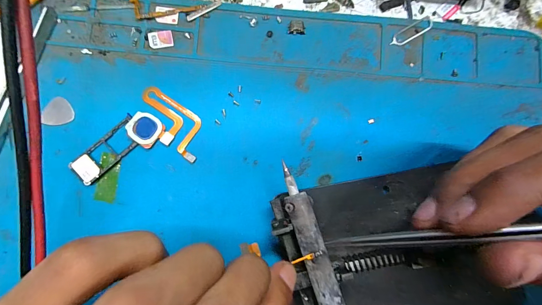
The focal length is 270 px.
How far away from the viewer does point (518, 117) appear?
15.0 cm

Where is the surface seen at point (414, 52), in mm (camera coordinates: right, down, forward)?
(81, -56, 153)

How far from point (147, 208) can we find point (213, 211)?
0.034m

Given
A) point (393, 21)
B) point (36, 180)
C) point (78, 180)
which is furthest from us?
point (393, 21)

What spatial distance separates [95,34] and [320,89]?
12.4 cm

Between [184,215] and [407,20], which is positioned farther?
[407,20]

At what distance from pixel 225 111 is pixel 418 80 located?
0.108m

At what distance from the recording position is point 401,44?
6.00 inches

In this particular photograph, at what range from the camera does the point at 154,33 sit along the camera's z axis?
0.145 metres

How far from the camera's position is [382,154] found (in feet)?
0.476

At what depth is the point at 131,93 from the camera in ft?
0.465

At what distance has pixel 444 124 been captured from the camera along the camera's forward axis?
14.9 centimetres

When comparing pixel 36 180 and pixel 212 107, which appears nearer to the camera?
pixel 36 180

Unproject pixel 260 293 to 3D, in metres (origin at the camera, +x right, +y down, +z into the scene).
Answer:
(-0.003, 0.042, 0.080)

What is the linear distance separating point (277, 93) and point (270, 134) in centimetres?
2.3

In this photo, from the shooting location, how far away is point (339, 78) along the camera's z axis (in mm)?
149

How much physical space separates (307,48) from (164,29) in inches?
3.09

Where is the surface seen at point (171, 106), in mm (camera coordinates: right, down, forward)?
(-52, -24, 142)

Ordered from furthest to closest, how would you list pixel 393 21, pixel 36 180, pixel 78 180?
pixel 393 21 > pixel 78 180 > pixel 36 180

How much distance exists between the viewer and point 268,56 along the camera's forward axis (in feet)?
0.488

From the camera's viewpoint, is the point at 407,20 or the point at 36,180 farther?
the point at 407,20

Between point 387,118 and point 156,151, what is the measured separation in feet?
0.409

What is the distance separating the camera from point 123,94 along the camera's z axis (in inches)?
5.57
